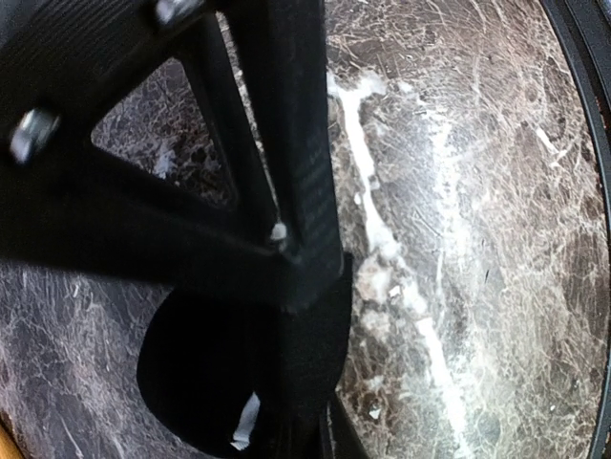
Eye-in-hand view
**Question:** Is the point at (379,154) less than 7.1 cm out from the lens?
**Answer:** no

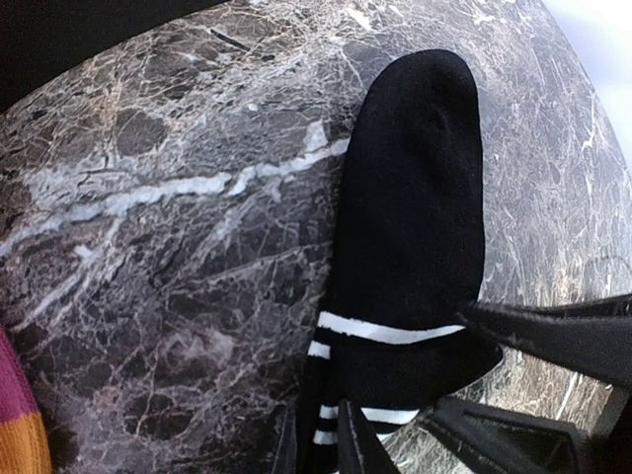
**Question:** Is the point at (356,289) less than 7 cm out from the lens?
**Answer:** no

